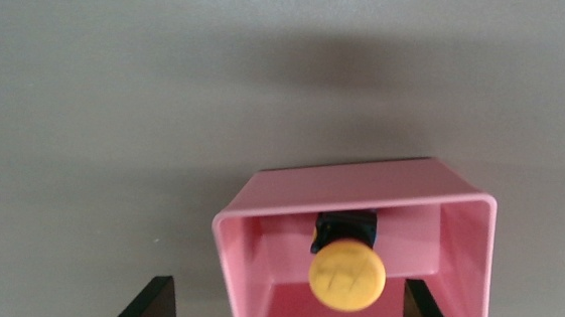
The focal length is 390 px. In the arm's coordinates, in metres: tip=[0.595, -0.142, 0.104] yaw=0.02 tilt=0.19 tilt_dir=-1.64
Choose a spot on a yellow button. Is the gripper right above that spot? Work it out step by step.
Yellow button: pixel (345, 275)
Spot straight below the gripper: (303, 185)
Offset right in the image ~ 0.024 m
Offset up in the image ~ -0.013 m
Image right, in the arm's axes = (cos(yaw), sin(yaw)) = (cos(0.02), sin(0.02)) = (1.000, 0.020)
Image up, in the arm's axes = (-sin(yaw), cos(yaw)) = (-0.020, 1.000)
Move = offset right * image right + offset up * image up = 0.024 * (1.000, 0.020) + (-0.013) * (-0.020, 1.000) = (0.024, -0.013) m
Target = tip + move = (0.595, -0.142) + (0.024, -0.013) = (0.619, -0.155) m
Length of the move = sqrt(0.024**2 + (-0.013)**2) = 0.027 m
Lined up (within 0.02 m)? 0.027 >= 0.02, so no
